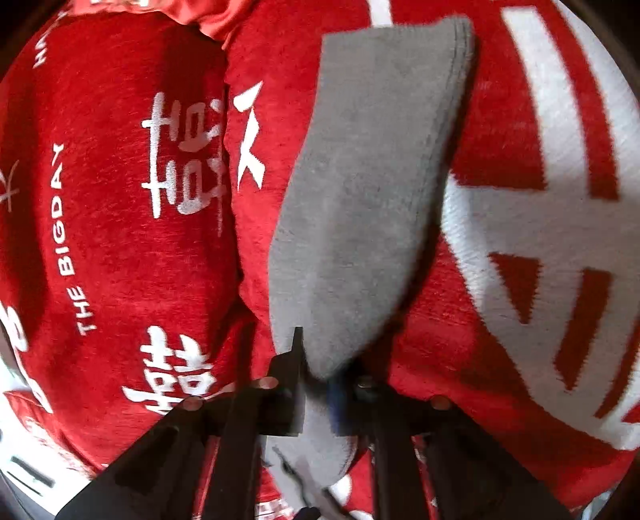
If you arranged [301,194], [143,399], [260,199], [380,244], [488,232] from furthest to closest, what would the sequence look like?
[143,399] > [260,199] > [301,194] > [380,244] > [488,232]

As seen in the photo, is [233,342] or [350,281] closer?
[350,281]

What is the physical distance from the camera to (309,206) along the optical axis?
0.385 ft

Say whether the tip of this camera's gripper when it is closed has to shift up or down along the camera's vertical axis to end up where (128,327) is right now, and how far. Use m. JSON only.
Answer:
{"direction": "down", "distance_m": 0.039}

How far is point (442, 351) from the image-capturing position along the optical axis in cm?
8.7

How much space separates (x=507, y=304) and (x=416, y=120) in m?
0.067

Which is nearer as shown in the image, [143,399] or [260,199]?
[260,199]

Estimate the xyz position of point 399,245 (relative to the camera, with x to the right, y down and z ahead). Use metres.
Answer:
(0.030, -0.009, 0.085)

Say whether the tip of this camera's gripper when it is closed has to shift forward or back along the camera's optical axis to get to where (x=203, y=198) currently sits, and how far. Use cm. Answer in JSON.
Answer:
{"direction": "forward", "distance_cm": 11.3}

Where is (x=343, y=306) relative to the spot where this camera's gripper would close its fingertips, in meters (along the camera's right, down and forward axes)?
(0.011, -0.021, -0.023)

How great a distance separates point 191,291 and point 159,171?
144 millimetres

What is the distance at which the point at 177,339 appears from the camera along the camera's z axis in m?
0.275

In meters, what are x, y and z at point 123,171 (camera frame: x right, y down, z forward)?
(-0.213, -0.110, 0.192)

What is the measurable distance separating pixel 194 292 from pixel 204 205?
0.102m

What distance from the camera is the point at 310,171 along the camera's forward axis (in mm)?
113

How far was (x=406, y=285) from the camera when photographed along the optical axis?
9.2 centimetres

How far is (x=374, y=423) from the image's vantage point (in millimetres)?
64

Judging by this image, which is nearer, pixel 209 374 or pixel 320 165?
pixel 320 165

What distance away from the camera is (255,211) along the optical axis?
0.612ft

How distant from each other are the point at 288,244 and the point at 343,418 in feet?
0.306

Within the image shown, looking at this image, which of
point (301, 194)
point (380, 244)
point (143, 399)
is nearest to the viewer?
point (380, 244)

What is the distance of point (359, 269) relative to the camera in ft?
0.323

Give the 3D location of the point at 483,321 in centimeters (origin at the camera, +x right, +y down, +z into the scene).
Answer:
(5.9, 1.8, 7.0)

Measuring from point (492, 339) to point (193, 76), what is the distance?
13.39 inches

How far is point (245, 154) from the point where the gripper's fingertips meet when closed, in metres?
0.152

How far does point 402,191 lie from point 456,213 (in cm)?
2.0

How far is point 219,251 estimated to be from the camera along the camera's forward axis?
26.9cm
